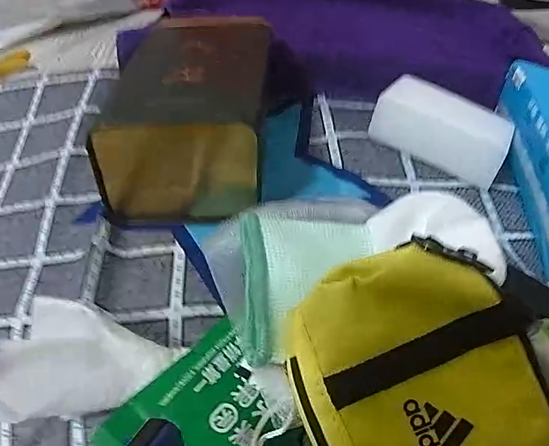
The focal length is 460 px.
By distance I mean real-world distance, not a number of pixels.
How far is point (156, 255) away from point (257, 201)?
0.181ft

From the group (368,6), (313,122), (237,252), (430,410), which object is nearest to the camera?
(430,410)

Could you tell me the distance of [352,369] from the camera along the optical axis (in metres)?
0.131

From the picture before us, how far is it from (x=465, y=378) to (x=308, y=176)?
157mm

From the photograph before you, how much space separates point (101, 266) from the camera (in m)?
0.208

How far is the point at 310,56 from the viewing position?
289 mm

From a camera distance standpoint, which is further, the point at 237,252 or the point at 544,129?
the point at 544,129

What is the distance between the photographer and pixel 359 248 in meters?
0.195

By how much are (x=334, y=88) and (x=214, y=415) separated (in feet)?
0.764

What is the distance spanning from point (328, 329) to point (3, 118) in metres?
0.294

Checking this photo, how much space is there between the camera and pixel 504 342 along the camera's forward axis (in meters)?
0.119

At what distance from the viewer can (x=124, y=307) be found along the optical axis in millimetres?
194

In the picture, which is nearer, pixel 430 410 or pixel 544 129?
pixel 430 410

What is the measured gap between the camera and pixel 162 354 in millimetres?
158

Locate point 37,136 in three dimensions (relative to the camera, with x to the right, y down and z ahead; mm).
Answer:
(-163, -63, 279)

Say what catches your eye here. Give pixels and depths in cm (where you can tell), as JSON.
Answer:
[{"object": "dark tin", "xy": [183, 119], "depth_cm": 18.9}, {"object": "green packet", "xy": [205, 424], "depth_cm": 14.2}, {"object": "mint mesh cloth", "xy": [302, 260]}]

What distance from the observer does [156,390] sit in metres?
0.146

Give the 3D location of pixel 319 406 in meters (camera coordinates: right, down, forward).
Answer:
(0.013, 0.055, 0.131)
